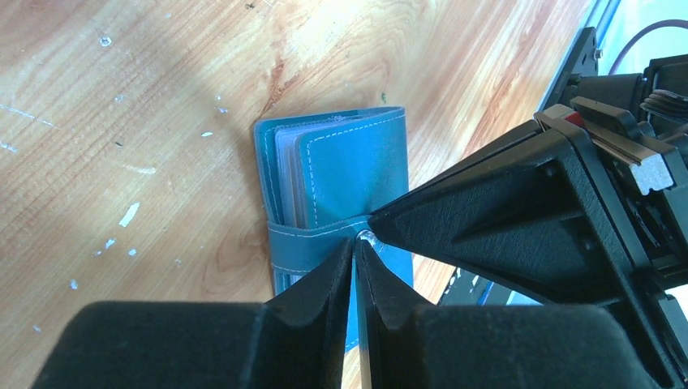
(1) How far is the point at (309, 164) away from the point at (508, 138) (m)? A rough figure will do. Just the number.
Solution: 0.08
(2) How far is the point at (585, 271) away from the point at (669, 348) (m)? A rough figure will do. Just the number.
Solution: 0.03
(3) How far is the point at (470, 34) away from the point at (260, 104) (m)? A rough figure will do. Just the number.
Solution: 0.17
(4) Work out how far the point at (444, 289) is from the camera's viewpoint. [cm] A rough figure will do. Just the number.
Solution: 27
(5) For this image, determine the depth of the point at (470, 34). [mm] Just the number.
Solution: 238
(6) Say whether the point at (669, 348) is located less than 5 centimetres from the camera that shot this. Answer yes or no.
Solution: no
